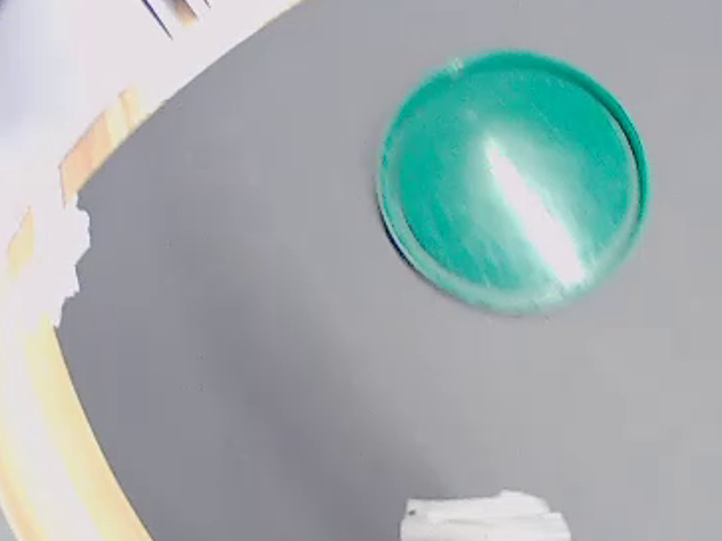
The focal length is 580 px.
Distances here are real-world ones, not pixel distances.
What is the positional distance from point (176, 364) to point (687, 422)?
0.579 feet

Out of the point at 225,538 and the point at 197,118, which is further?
the point at 197,118

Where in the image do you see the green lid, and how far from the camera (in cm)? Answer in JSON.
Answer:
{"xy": [514, 181], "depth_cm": 17.2}

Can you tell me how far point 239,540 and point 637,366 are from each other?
15.0 centimetres

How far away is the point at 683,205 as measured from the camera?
0.163m

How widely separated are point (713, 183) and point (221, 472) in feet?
0.658

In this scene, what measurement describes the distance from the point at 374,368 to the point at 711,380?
11.0 centimetres

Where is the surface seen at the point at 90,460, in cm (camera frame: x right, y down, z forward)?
(-12.9, 8.1, 19.0)

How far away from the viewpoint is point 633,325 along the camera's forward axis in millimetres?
160

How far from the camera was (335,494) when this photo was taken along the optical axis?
0.169 m

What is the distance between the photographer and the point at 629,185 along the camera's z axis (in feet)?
0.539

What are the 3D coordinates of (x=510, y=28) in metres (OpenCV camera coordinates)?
(0.051, -0.090, 0.186)

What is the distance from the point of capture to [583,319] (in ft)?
0.537

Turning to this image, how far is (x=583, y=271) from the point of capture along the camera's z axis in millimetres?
163

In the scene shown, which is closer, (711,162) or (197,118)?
(711,162)

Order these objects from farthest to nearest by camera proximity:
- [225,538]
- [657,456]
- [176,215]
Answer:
[176,215], [225,538], [657,456]

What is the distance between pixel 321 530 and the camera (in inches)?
6.59

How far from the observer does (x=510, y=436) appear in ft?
0.531
